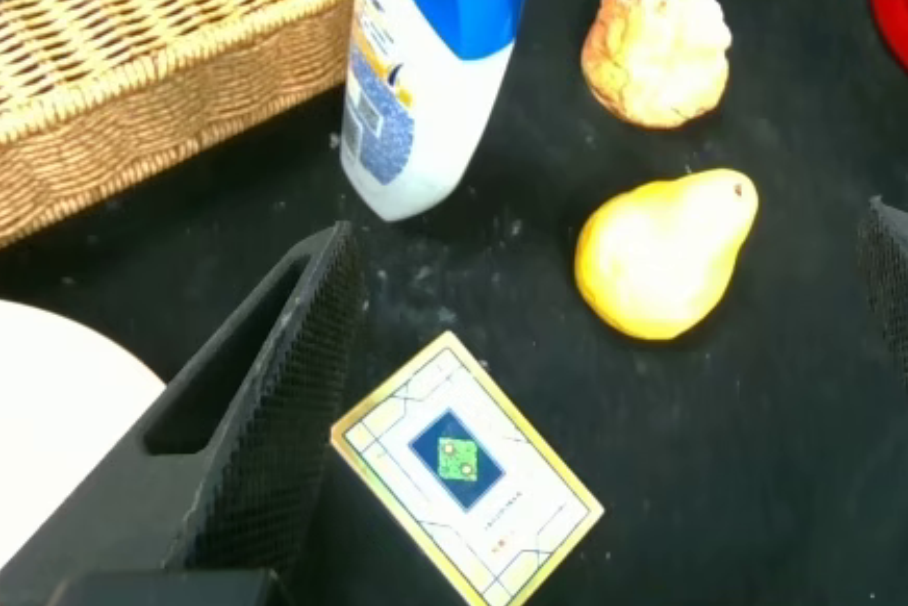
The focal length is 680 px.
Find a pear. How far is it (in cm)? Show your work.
Location: (665, 232)
Endpoints: (624, 333), (687, 176)
Apparent span = √((687 - 624)² + (333 - 176)²) = 169 px
Actual span ≈ 7.3 cm
Depth = focal length × actual span / apparent span = 680 × 7.3 / 169 = 29.4 cm
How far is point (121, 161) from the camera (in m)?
0.25
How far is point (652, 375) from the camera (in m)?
0.31
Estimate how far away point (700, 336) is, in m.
0.33
